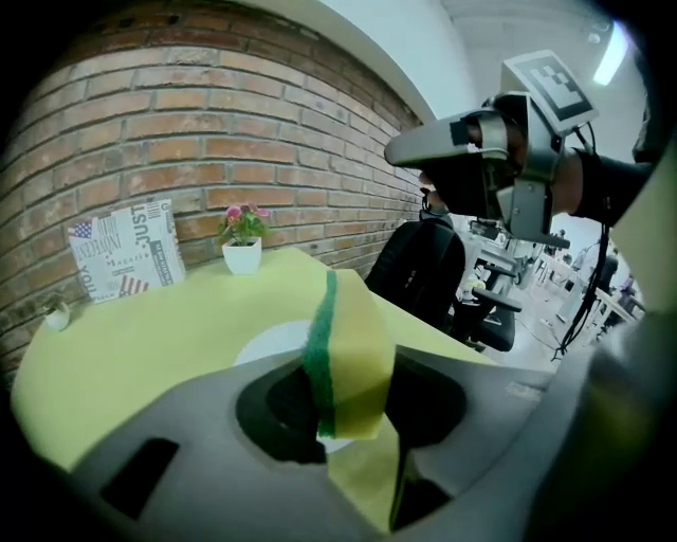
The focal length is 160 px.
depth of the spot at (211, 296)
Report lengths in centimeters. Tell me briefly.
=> From the lens, the spot at (211, 296) is about 23.8 centimeters away.
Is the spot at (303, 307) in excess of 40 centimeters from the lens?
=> No.
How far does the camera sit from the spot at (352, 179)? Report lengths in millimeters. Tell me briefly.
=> The spot at (352, 179) has a depth from the camera of 566 millimeters.
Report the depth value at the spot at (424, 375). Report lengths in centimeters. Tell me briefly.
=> Measured from the camera, the spot at (424, 375) is 6.3 centimeters away.
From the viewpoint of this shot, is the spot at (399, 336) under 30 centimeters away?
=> Yes.
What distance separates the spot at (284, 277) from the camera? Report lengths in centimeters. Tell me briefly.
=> Measured from the camera, the spot at (284, 277) is 32.7 centimeters away.
